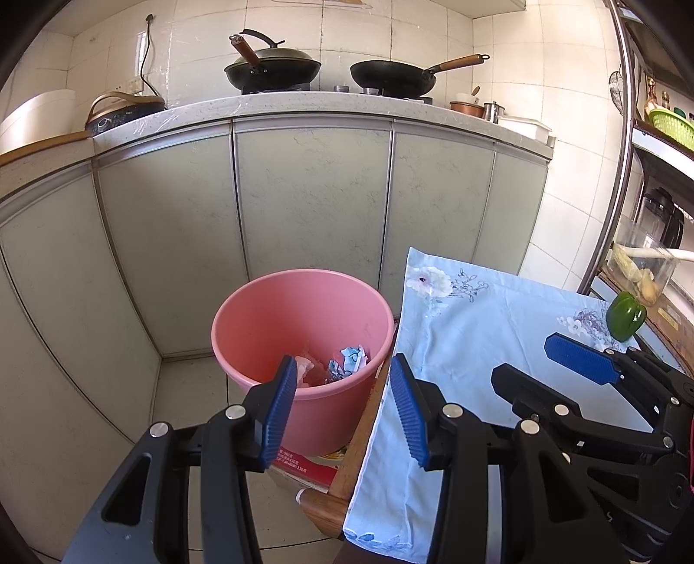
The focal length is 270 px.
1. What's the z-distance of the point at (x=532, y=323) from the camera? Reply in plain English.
It's about 13.3 in away.
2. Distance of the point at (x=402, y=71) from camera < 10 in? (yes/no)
no
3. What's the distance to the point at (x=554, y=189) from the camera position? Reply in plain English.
Looks like 31.5 in.
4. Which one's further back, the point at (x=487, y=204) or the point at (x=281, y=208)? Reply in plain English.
Farther: the point at (x=487, y=204)
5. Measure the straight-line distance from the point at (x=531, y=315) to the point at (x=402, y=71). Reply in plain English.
About 31.8 in.
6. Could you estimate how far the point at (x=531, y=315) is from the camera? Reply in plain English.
Somewhere near 13.9 in.
